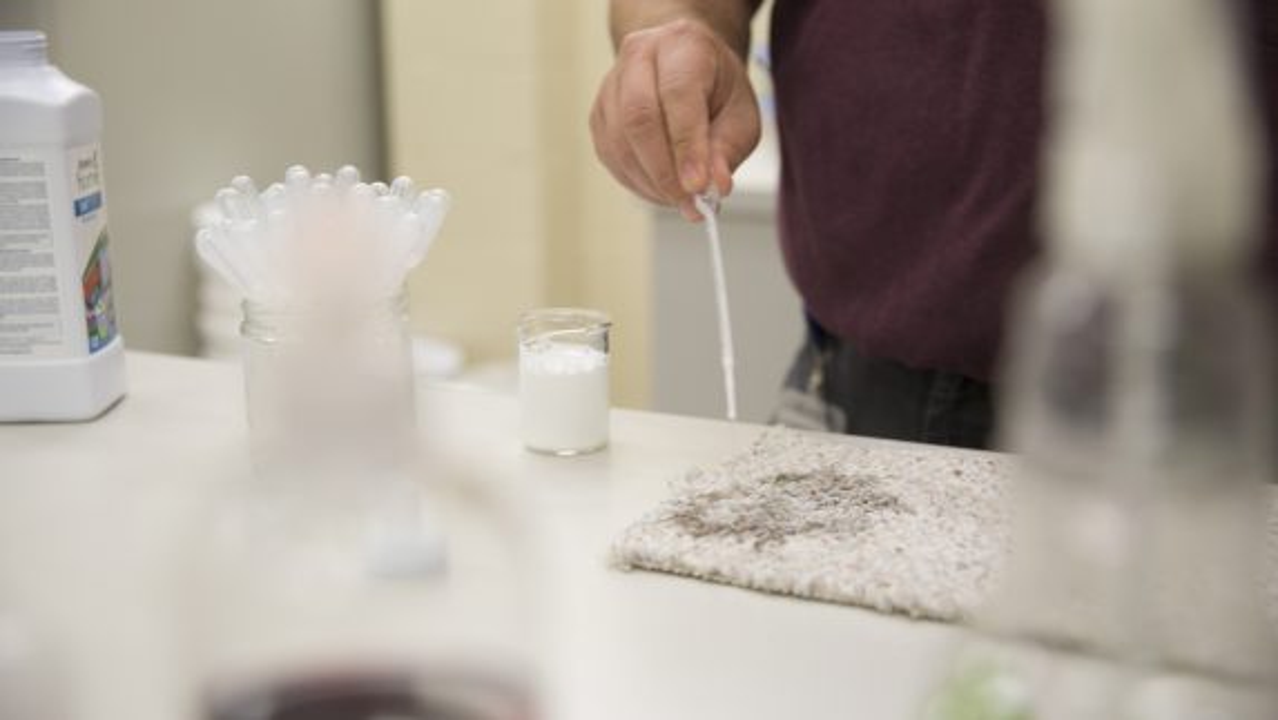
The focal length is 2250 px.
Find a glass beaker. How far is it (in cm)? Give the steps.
Pixel: (565, 380)
Endpoints: (563, 308), (565, 453)
Size in the image = √((565 - 563)² + (453 - 308)²) = 145 px
Physical size ≈ 7.0 cm
Depth = focal length × physical size / size in the image = 2250 × 7.0 / 145 = 108.6 cm
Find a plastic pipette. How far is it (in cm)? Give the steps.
Pixel: (719, 297)
Endpoints: (708, 190), (734, 417)
Size in the image = √((734 - 708)² + (417 - 190)²) = 228 px
Physical size ≈ 11.5 cm
Depth = focal length × physical size / size in the image = 2250 × 11.5 / 228 = 113.5 cm
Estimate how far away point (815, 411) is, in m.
1.29
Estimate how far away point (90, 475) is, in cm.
106.2
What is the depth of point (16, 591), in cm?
93.4
